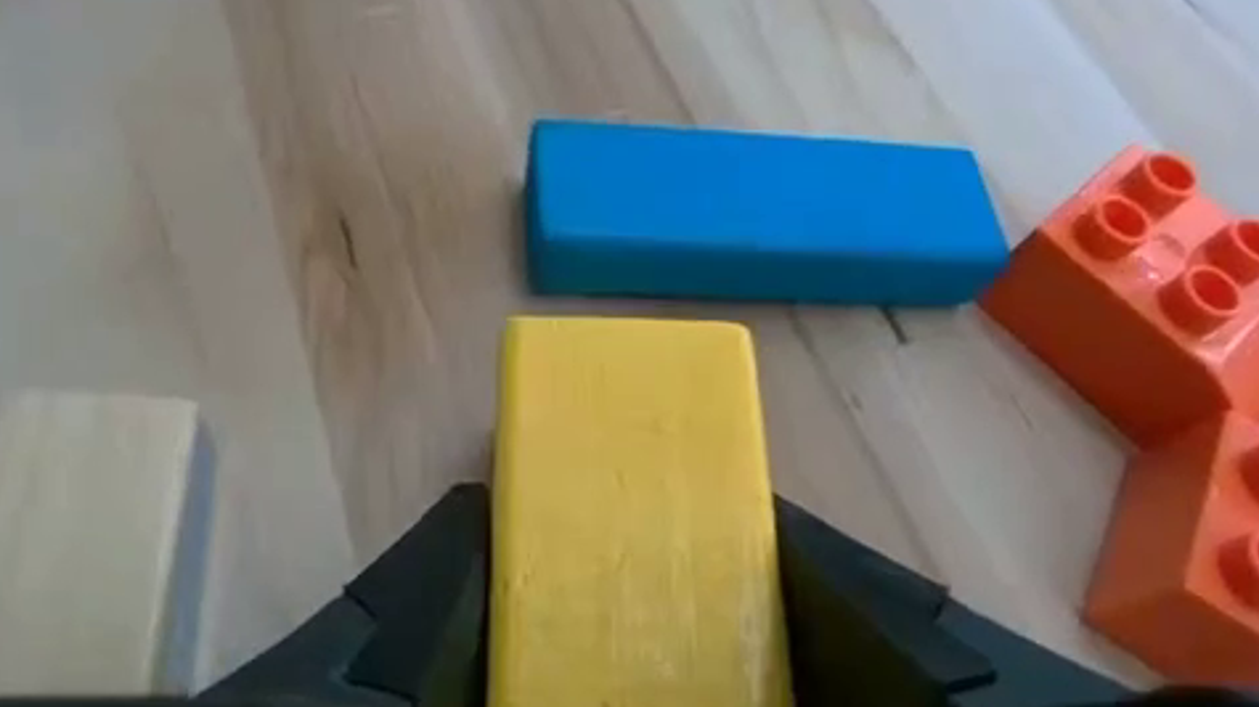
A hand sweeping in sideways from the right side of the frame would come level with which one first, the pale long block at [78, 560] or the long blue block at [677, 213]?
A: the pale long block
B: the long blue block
B
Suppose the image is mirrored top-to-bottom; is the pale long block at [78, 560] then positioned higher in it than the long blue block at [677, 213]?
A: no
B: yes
B
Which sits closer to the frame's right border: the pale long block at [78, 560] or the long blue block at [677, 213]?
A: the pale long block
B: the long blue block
B
